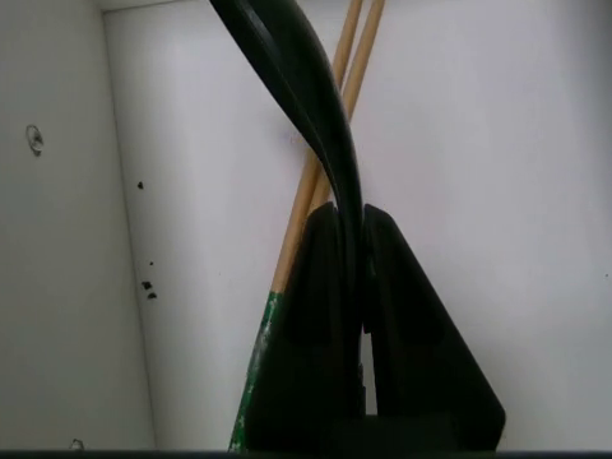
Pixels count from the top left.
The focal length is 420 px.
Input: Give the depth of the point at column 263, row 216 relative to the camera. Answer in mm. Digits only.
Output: 188
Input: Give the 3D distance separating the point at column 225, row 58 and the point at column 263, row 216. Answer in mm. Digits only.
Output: 78
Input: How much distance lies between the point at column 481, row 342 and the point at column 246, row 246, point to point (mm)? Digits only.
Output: 111
